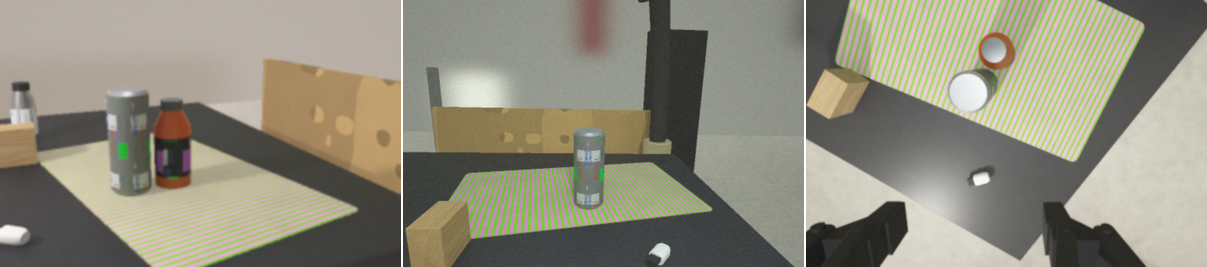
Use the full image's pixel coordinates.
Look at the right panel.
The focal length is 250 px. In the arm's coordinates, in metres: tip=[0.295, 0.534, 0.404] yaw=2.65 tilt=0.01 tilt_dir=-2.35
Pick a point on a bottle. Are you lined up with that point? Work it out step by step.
Bottle: at (996, 51)
Where the gripper would land: (1007, 103)
Offset right in the image ≈ -0.008 m
Offset up in the image ≈ 0.083 m
Image right, in the arm's axes = (cos(yaw), sin(yaw)) = (cos(2.65), sin(2.65)) = (-0.882, 0.472)
Image up, in the arm's axes = (-sin(yaw), cos(yaw)) = (-0.472, -0.882)
Move = offset right · image right + offset up · image up = -0.008 · (-0.882, 0.472) + 0.083 · (-0.472, -0.882) = (-0.032, -0.077) m
Goal = tip + move = (0.295, 0.534) + (-0.032, -0.077) = (0.263, 0.457) m
Distance to move = √((-0.032)² + (-0.077)²) = 0.083 m
Lined up (within 0.02 m)? 0.083 ≥ 0.02, so no
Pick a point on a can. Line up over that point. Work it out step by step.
Can: at (972, 90)
Where the gripper would land: (1007, 103)
Offset right in the image ≈ -0.036 m
Offset up in the image ≈ 0.036 m
Image right, in the arm's axes = (cos(yaw), sin(yaw)) = (cos(2.65), sin(2.65)) = (-0.882, 0.472)
Image up, in the arm's axes = (-sin(yaw), cos(yaw)) = (-0.472, -0.882)
Move = offset right · image right + offset up · image up = -0.036 · (-0.882, 0.472) + 0.036 · (-0.472, -0.882) = (0.015, -0.049) m
Goal = tip + move = (0.295, 0.534) + (0.015, -0.049) = (0.310, 0.485) m
Distance to move = √(0.015² + (-0.049)²) = 0.051 m
Lined up already (within 0.02 m)? 0.051 ≥ 0.02, so no
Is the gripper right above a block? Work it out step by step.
Block: at (837, 92)
Where the gripper would land: (1007, 103)
Offset right in the image ≈ -0.253 m
Offset up in the image ≈ 0.022 m
Image right, in the arm's axes = (cos(yaw), sin(yaw)) = (cos(2.65), sin(2.65)) = (-0.882, 0.472)
Image up, in the arm's axes = (-sin(yaw), cos(yaw)) = (-0.472, -0.882)
Move = offset right · image right + offset up · image up = -0.253 · (-0.882, 0.472) + 0.022 · (-0.472, -0.882) = (0.213, -0.139) m
Goal = tip + move = (0.295, 0.534) + (0.213, -0.139) = (0.508, 0.395) m
Distance to move = √(0.213² + (-0.139)²) = 0.254 m
Lined up (within 0.02 m)? 0.254 ≥ 0.02, so no
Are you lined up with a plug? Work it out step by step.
Plug: at (978, 179)
Where the gripper would land: (1007, 103)
Offset right in the image ≈ -0.052 m
Offset up in the image ≈ -0.139 m
Image right, in the arm's axes = (cos(yaw), sin(yaw)) = (cos(2.65), sin(2.65)) = (-0.882, 0.472)
Image up, in the arm's axes = (-sin(yaw), cos(yaw)) = (-0.472, -0.882)
Move = offset right · image right + offset up · image up = -0.052 · (-0.882, 0.472) + (-0.139) · (-0.472, -0.882) = (0.111, 0.098) m
Goal = tip + move = (0.295, 0.534) + (0.111, 0.098) = (0.406, 0.632) m
Distance to move = √(0.111² + 0.098²) = 0.148 m
Lined up (within 0.02 m)? 0.148 ≥ 0.02, so no
